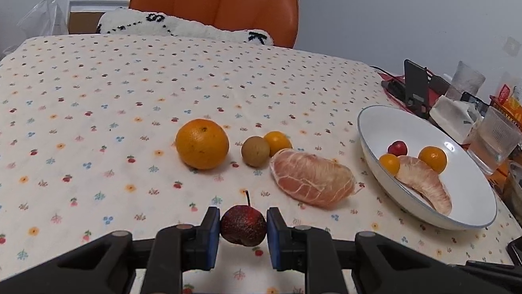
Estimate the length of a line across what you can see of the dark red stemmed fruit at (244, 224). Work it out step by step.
Actual size ≈ 2.4 cm
Opposite edges: (229, 209), (261, 241)
Size in pixels = √((261 - 229)² + (241 - 209)²) = 45 px
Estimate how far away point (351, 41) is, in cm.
133.5
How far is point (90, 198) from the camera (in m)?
0.19
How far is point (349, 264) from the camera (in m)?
0.10
